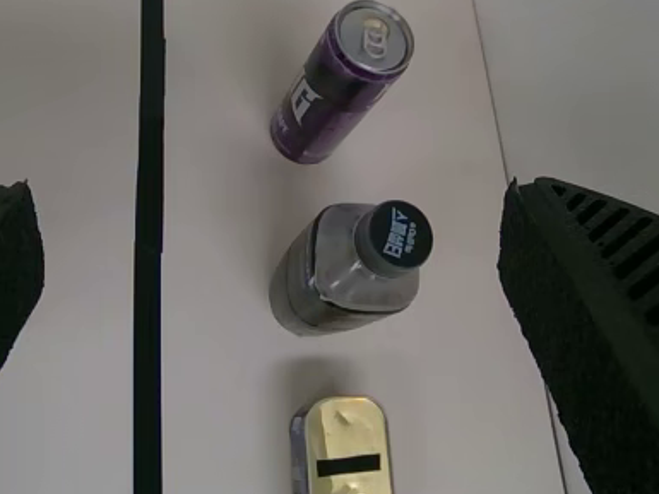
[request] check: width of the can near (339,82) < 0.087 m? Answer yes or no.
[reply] yes
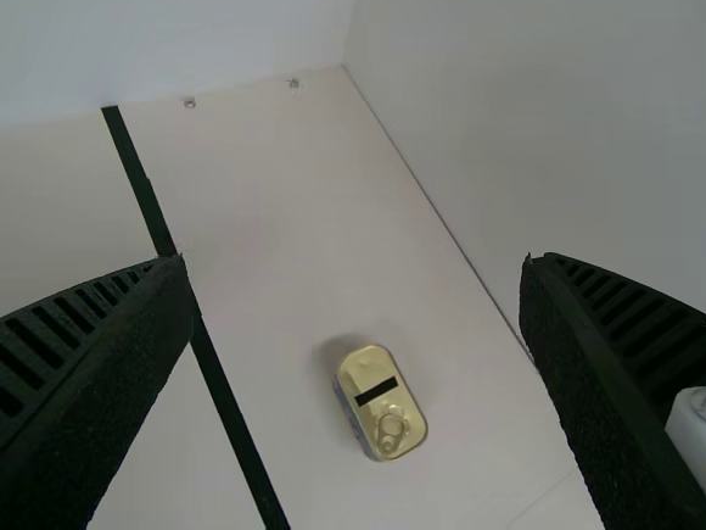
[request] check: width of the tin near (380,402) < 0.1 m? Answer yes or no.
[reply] yes
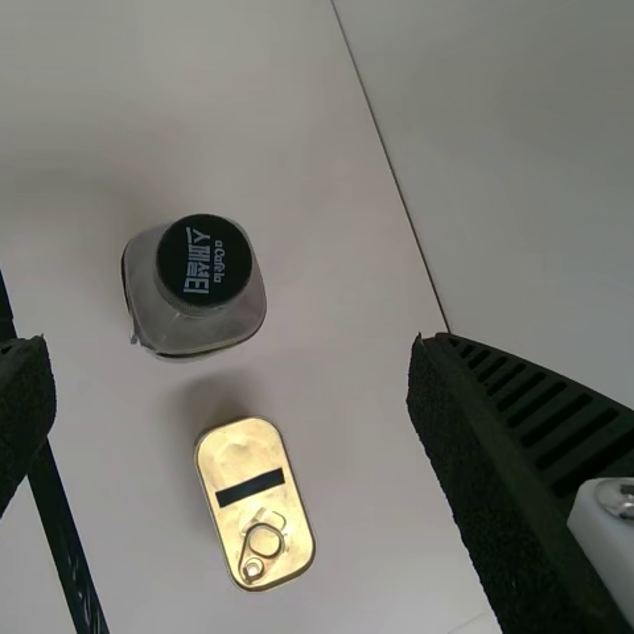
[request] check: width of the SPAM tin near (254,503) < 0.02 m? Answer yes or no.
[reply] no
